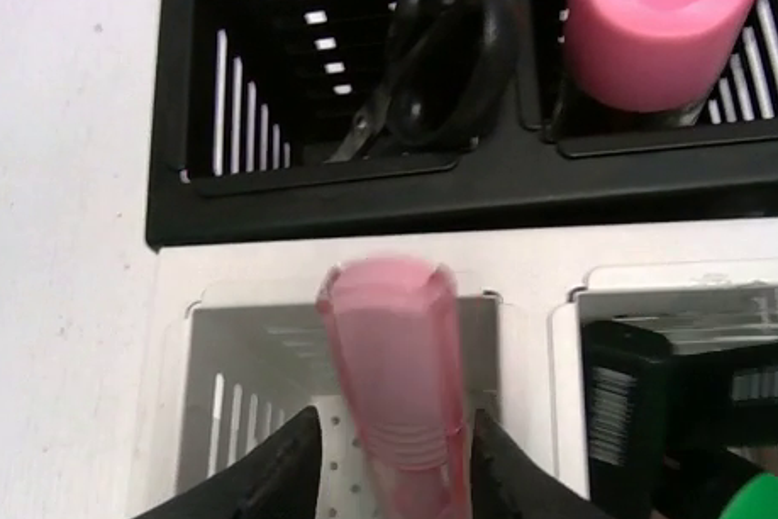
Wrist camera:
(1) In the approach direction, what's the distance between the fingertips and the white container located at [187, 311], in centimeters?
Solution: 2.8
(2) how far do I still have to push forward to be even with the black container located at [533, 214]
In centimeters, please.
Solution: 4.6
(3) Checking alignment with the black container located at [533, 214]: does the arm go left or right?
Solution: right
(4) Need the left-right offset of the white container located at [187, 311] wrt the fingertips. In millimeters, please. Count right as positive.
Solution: -52
